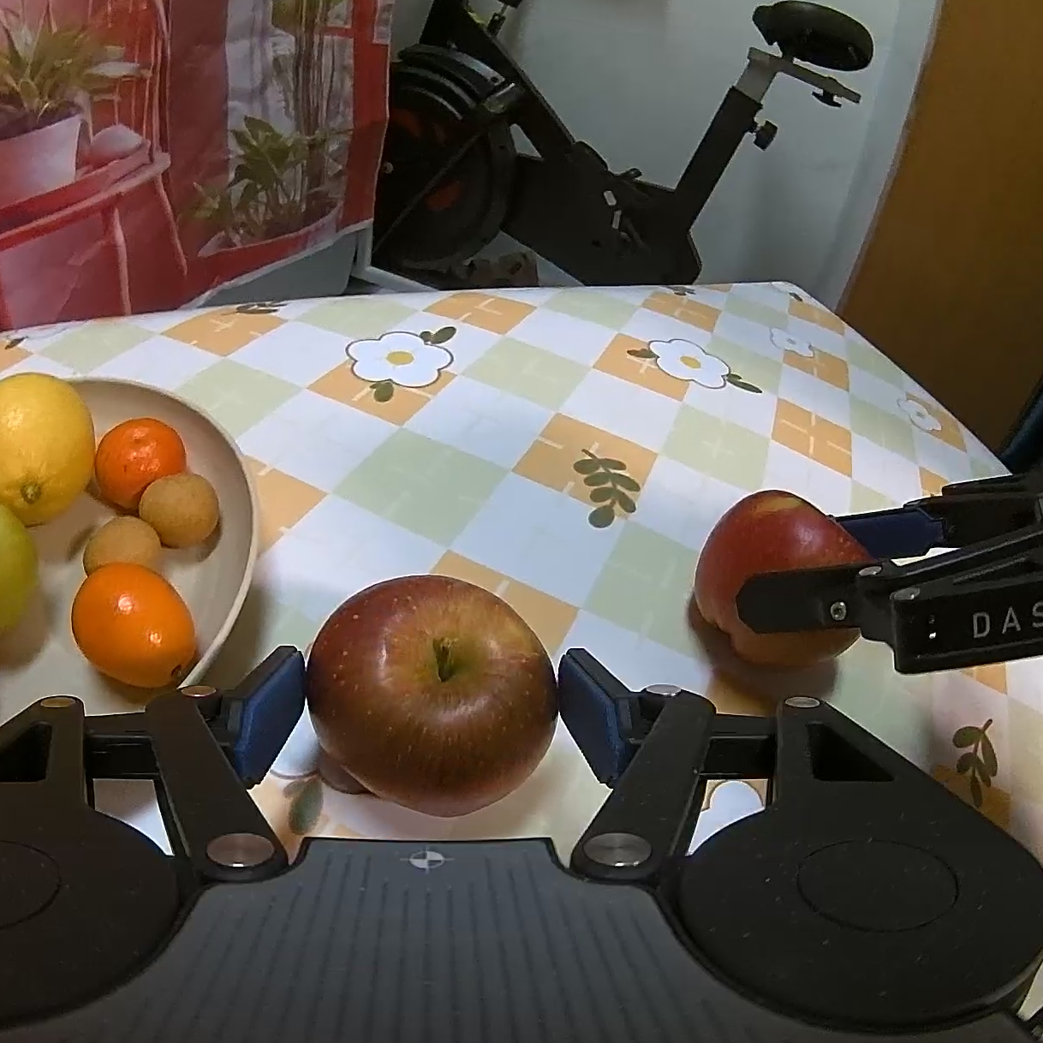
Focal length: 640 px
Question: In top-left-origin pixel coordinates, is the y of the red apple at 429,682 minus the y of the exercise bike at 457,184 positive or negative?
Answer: positive

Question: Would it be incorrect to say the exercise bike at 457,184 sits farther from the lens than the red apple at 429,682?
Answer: no

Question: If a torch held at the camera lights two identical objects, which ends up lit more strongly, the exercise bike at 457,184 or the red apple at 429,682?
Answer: the red apple

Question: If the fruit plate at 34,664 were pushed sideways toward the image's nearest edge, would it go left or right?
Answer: left

